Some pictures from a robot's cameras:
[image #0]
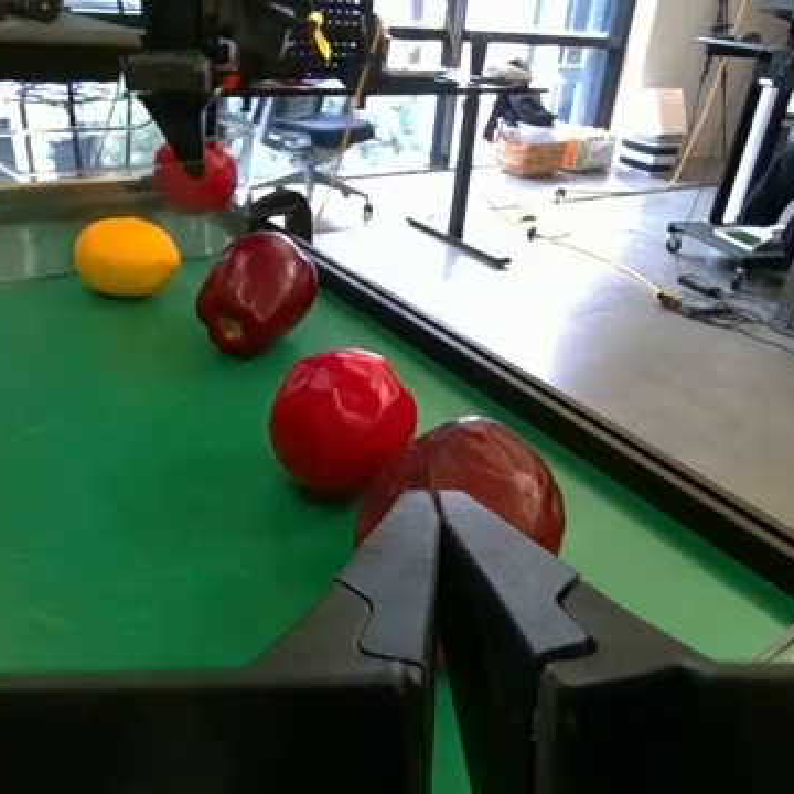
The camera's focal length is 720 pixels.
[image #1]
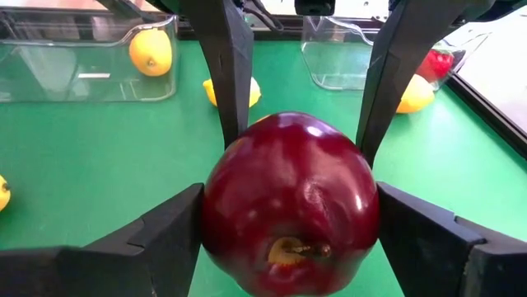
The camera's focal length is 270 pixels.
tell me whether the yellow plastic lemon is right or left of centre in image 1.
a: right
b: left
b
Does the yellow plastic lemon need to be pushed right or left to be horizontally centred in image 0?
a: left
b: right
b
